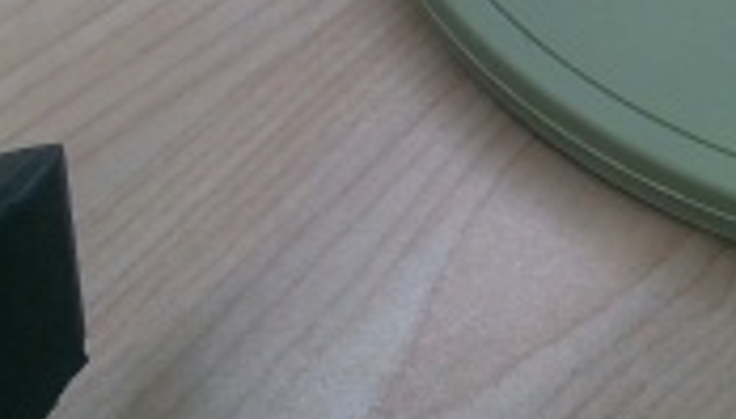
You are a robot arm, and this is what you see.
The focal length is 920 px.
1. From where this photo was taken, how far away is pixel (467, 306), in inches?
about 4.6 in
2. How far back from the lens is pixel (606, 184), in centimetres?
about 12.5 cm
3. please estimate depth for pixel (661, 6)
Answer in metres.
about 0.113 m
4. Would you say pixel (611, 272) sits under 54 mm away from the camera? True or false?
false
